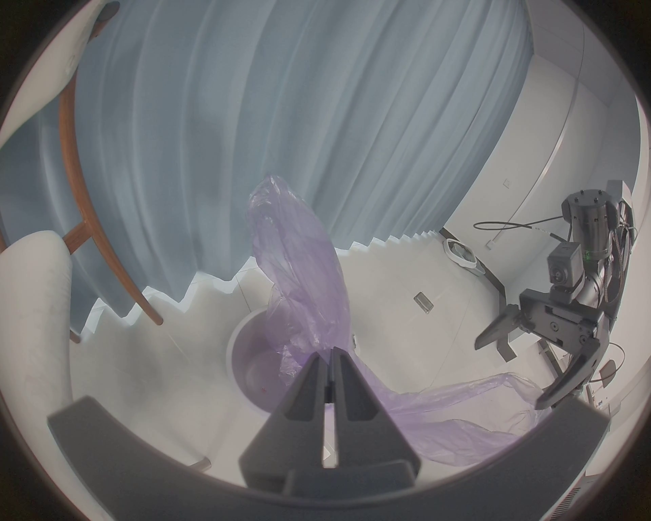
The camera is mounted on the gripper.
### What distance is pixel column 331, row 136 from the camera at? Tell me briefly.
About 48.2 cm.

### What distance is pixel column 416, row 368 from the camera at? Tell me briefly.
About 60.5 cm.

### What distance is pixel column 375, row 171 from the camera at? Tell me briefly.
About 64.8 cm.

### What distance is pixel column 422, row 243 from the camera at? Tell me briefly.
About 147.1 cm.

### What distance is pixel column 361, row 303 from the camera at? Tell me briefly.
About 76.7 cm.

### What distance is pixel column 209, row 348 from the camera at? Tell me briefly.
About 42.8 cm.

